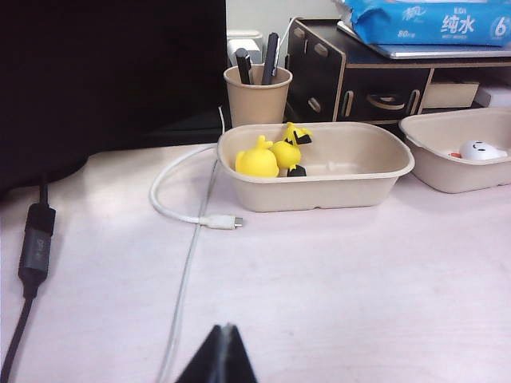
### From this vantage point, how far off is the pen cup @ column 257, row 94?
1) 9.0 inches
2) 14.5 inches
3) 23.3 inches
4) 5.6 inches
2

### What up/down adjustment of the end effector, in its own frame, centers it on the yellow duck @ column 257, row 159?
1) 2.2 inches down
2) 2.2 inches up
1

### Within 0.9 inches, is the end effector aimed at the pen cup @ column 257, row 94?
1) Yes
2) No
1

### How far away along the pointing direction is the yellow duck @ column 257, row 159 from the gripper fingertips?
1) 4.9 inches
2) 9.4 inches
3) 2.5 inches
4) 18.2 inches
2

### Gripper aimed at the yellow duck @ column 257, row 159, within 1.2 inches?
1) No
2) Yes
1

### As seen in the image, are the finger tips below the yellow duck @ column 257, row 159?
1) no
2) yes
2

